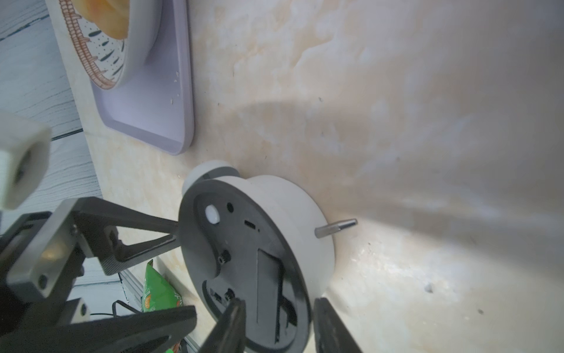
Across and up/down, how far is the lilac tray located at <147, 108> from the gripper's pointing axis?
The alignment correction needed for the lilac tray located at <147, 108> in the gripper frame is 16.7 cm left and 6.0 cm up.

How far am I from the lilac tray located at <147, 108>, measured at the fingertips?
About 26.7 cm from the lilac tray located at <147, 108>.

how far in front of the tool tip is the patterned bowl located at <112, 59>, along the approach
19.5 cm forward.

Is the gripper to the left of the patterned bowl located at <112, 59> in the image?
no

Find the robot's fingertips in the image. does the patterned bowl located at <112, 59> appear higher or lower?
The patterned bowl located at <112, 59> is higher in the image.

